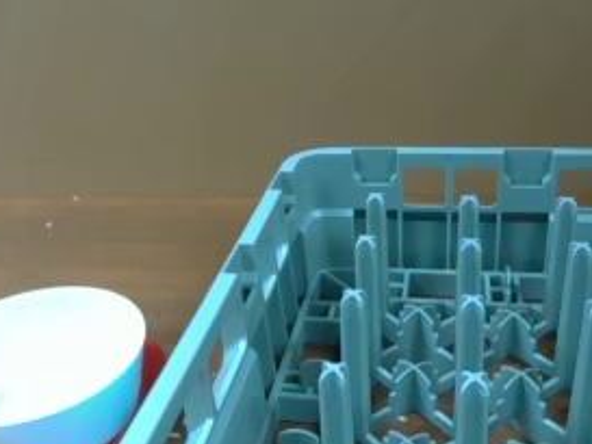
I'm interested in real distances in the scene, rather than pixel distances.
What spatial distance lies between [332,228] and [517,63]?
22.3cm

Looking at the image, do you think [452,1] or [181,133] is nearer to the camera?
[452,1]

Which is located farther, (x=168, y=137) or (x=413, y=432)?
(x=168, y=137)

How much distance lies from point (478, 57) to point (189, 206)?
0.28m

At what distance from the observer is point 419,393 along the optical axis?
36.0 cm

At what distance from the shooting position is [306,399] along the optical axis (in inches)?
14.64

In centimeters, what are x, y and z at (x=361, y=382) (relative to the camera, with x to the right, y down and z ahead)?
(3.1, 7.6, 33.3)

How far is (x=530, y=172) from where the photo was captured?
0.44m

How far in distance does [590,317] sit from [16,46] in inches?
21.08

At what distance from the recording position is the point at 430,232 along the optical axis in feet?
1.54

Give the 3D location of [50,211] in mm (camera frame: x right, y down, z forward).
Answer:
(-229, -10, 663)

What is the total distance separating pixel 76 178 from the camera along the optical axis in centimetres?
67.5

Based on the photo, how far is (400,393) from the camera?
1.175 feet

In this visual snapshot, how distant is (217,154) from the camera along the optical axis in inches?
25.21

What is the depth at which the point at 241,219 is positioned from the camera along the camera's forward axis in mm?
609

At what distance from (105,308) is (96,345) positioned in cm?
2.4

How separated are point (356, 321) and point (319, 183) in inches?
6.30

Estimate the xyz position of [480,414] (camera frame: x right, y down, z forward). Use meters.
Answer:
(0.068, 0.071, 0.259)

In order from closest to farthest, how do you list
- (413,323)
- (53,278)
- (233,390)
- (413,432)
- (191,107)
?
(233,390) → (413,432) → (413,323) → (53,278) → (191,107)

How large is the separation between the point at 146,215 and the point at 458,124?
28.6 cm

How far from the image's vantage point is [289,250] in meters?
0.42

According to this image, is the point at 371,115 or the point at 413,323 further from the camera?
the point at 371,115

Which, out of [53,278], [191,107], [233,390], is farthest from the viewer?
[191,107]
